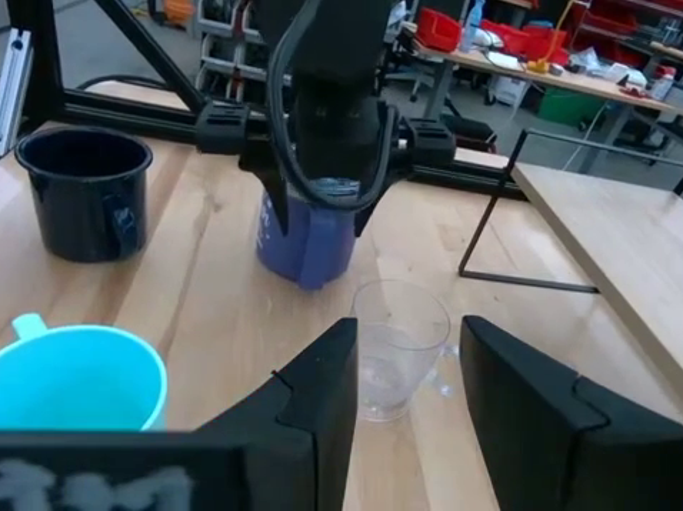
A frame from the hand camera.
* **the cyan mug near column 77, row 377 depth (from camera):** 25.3 cm
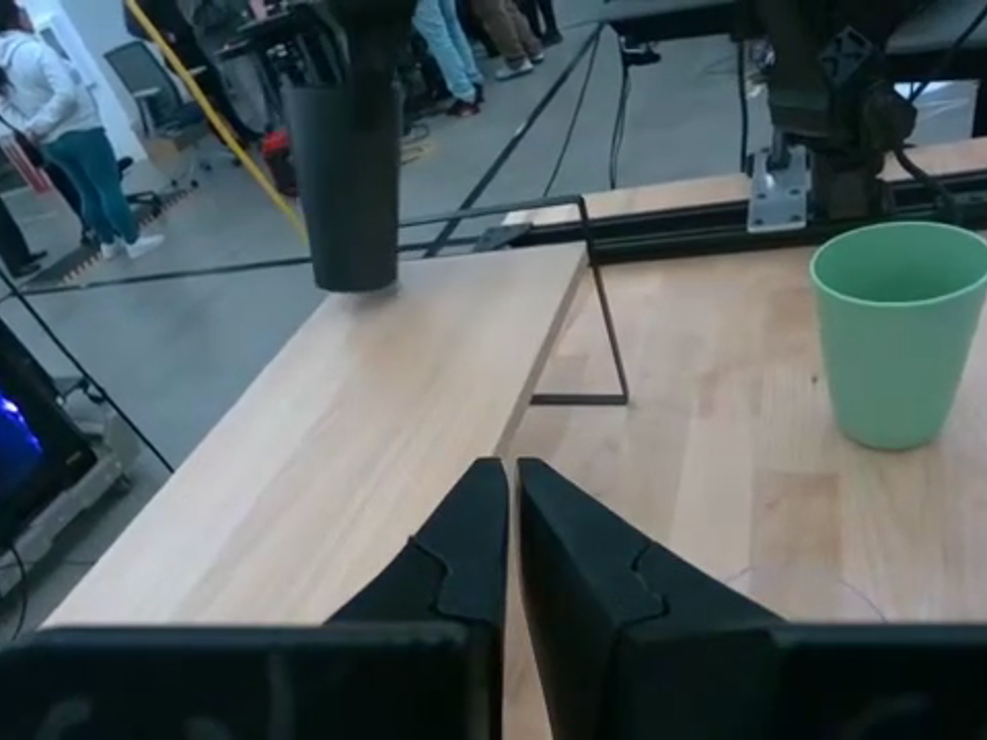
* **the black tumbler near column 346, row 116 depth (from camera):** 38.5 cm
